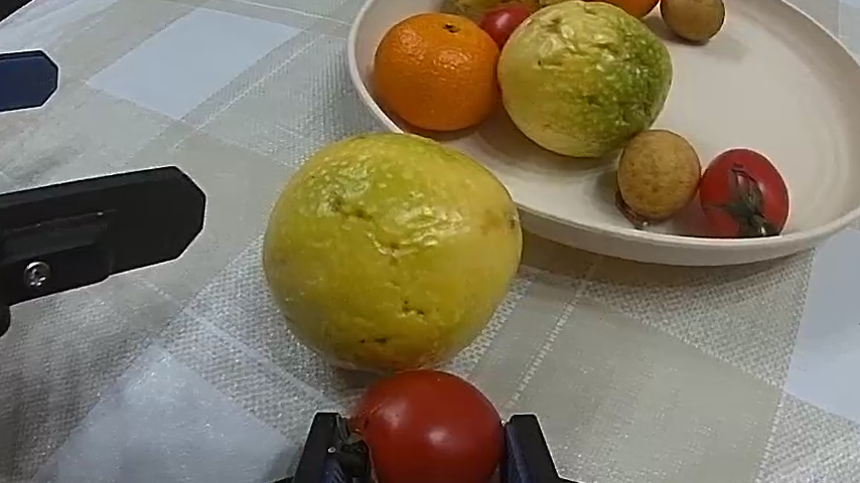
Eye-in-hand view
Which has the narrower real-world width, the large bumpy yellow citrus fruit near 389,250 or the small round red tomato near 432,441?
the small round red tomato

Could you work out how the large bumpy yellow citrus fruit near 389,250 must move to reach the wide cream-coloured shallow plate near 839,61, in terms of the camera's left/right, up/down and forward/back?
18.3 centimetres right, then 8.8 centimetres up, then 8.5 centimetres forward

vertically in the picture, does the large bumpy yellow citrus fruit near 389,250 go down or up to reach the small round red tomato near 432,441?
down

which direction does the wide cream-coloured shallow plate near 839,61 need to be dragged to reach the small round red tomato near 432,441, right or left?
left

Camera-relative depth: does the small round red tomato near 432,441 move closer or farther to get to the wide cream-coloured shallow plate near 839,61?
farther

